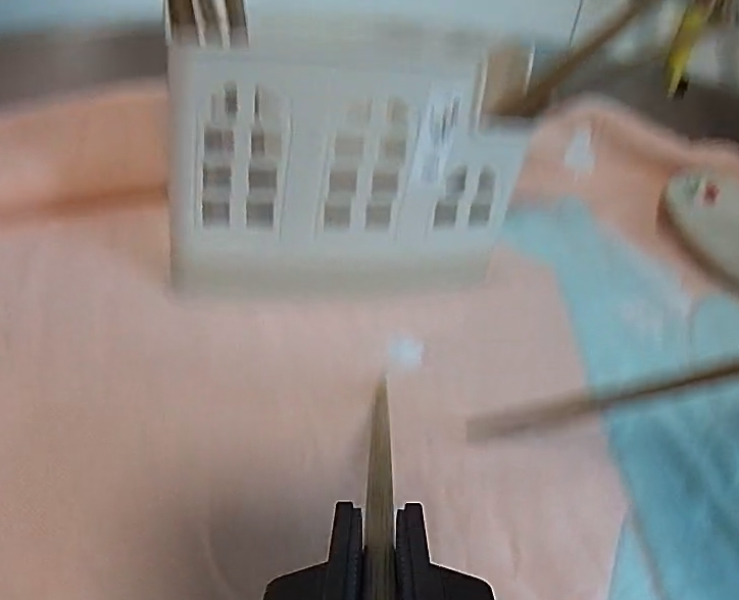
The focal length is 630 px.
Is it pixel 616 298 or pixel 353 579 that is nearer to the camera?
pixel 353 579

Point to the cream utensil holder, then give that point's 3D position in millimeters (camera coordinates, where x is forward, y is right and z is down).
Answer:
(344, 185), at (310, -12, -57)

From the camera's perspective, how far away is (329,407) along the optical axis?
0.287 metres

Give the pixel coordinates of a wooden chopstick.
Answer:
[380, 450]

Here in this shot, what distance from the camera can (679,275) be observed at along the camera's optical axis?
450mm

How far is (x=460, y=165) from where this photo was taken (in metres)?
0.323

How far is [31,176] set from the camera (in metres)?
0.358

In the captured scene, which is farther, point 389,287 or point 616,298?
point 616,298

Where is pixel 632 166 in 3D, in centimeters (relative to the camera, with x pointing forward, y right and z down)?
(53.8, 24.1, -12.7)

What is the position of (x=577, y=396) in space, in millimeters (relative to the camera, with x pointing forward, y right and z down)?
(321, 111, 50)

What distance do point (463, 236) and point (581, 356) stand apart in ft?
0.318

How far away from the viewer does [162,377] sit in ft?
0.928

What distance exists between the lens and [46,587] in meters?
0.191

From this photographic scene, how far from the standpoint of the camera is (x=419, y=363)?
320 mm

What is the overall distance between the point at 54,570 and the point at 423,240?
0.248m

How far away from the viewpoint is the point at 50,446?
240 millimetres

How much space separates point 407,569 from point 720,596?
0.223 meters

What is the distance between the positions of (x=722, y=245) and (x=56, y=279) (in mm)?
515

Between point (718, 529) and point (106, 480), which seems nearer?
point (106, 480)
